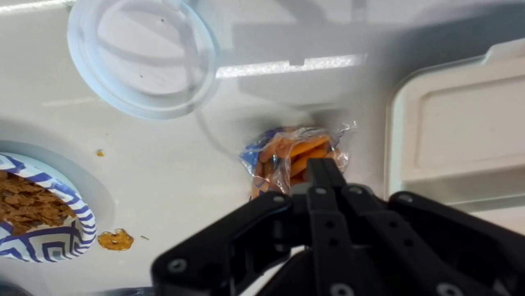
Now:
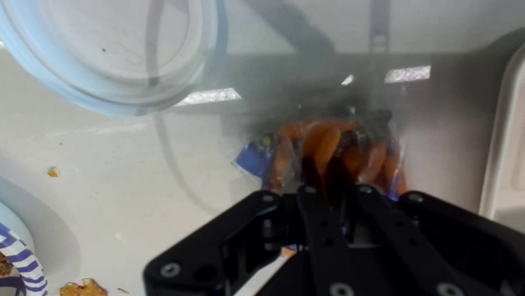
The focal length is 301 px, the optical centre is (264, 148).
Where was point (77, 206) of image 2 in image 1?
[115, 177]
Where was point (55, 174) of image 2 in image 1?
[102, 154]
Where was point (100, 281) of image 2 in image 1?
[128, 231]
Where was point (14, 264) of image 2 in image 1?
[77, 215]
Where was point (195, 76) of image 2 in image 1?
[201, 94]
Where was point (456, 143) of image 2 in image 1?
[375, 136]
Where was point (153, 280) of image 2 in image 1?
on the gripper
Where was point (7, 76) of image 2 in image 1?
[74, 91]
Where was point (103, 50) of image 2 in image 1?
[141, 76]
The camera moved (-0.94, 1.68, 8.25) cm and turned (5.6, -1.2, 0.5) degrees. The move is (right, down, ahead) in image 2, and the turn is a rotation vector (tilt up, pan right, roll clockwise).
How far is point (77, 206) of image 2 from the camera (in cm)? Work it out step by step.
Match in image 1: (115, 177)
Lens distortion: small
Without the rotation = (115, 177) rotated by (-5.6, 1.2, -0.5) degrees = (121, 208)
Shift in x = 121 - 77 = 44 px
Pixels from centre = 121 - 264 = -143 px
Depth = (focal length * move right - pixels from centre * move ahead) / shift = (301 * (-0.94) - (-143) * 8.25) / 44 = (-282.94 - (-1179.75)) / 44 = 896.81 / 44 = 20.4 cm
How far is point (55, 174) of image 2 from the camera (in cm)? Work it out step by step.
Match in image 1: (102, 154)
Lens distortion: small
Without the rotation = (102, 154) rotated by (-5.6, 1.2, -0.5) degrees = (109, 185)
Shift in x = 109 - 55 = 54 px
Pixels from centre = 109 - 264 = -155 px
Depth = (focal length * move right - pixels from centre * move ahead) / shift = (301 * (-0.94) - (-155) * 8.25) / 54 = (-282.94 - (-1278.75)) / 54 = 995.81 / 54 = 18.4 cm
